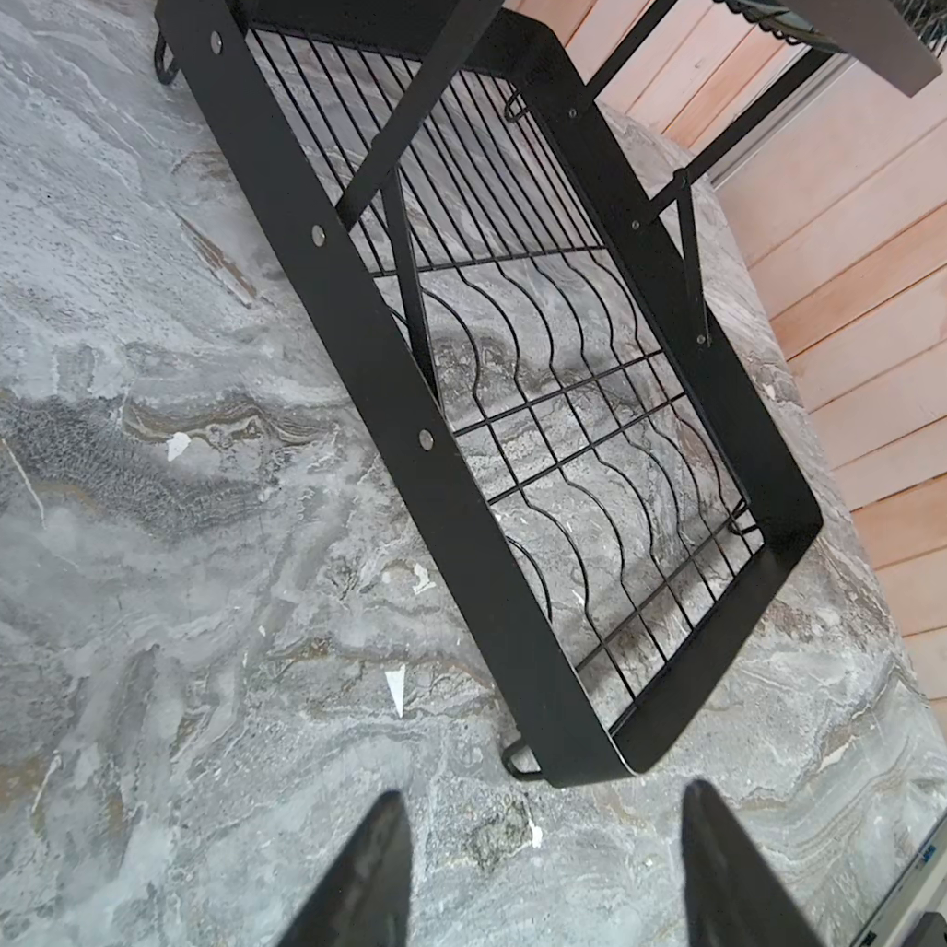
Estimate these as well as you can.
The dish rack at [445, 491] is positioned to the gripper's left.
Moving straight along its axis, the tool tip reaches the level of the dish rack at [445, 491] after 17 cm.
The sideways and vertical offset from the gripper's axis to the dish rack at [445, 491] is 4 cm left and 4 cm down.
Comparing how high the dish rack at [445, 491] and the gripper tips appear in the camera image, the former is higher.
